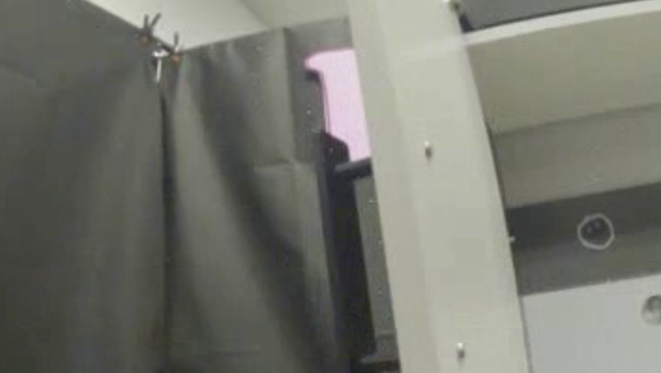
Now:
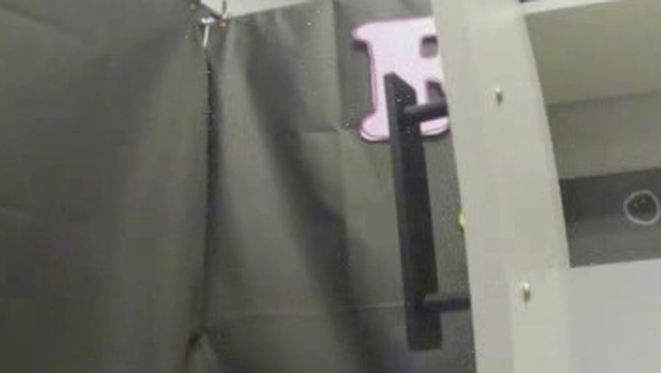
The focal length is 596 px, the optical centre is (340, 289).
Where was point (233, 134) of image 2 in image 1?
[187, 169]
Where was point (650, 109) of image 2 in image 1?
[599, 132]
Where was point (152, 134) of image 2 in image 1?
[107, 172]
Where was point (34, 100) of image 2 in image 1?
out of view
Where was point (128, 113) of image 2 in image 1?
[82, 152]
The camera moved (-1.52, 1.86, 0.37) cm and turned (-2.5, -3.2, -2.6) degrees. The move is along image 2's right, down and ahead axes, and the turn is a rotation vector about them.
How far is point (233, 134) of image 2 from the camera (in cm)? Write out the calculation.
Same point in image 1: (187, 169)
Lens distortion: too large to triangulate
Estimated depth: about 121.5 cm
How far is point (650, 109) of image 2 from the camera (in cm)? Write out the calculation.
Same point in image 1: (599, 132)
Lens distortion: too large to triangulate
Estimated depth: about 64.6 cm
